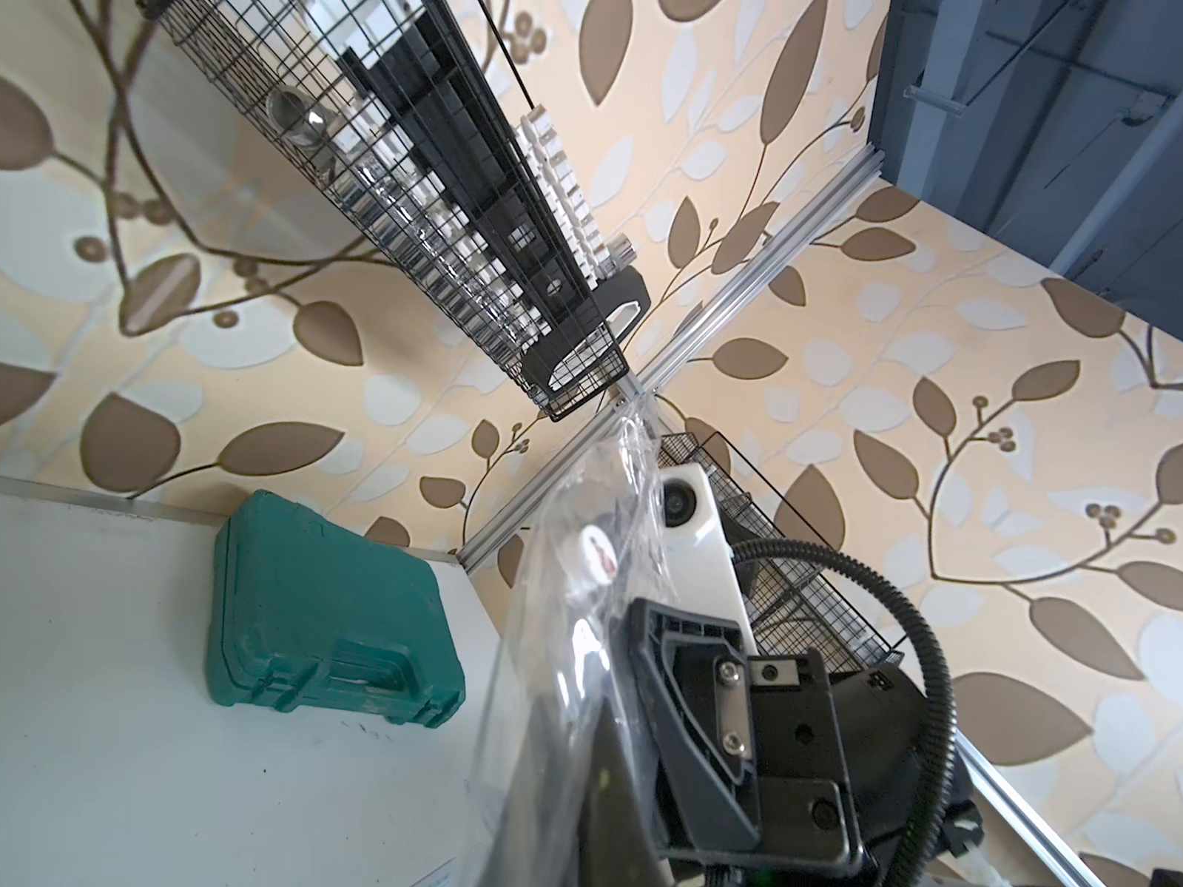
Query: I'd like to know the width of the green case near [325, 607]. Use centimetres. Roughly is fine.
Result: Around 24 cm, I'd say.
